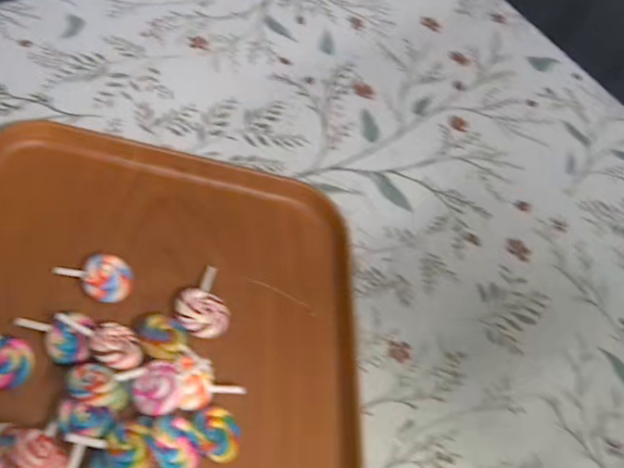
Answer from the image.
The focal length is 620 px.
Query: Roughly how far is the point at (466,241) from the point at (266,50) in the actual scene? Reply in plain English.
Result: 8 inches or so.
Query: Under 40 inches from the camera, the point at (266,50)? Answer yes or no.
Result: yes
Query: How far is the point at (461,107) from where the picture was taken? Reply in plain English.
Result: Somewhere near 21 inches.
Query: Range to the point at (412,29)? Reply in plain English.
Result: Approximately 22 inches.
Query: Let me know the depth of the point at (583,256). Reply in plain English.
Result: It's roughly 19 inches from the lens.
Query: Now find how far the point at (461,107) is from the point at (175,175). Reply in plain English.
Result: Roughly 10 inches in a straight line.
